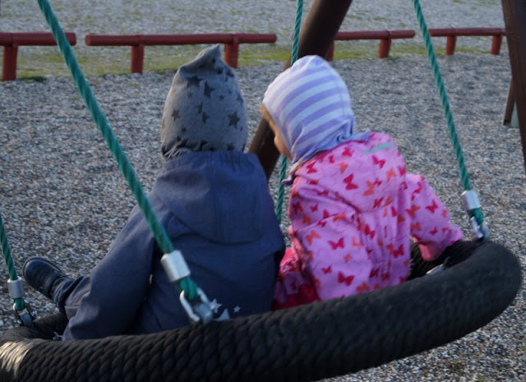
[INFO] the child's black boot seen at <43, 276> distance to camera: 2.95 m
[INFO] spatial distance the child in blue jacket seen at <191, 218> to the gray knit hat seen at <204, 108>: 0.24 m
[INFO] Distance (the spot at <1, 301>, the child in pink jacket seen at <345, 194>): 1.64 m
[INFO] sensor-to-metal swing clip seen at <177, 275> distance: 2.09 m
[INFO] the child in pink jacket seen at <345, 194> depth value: 2.50 m
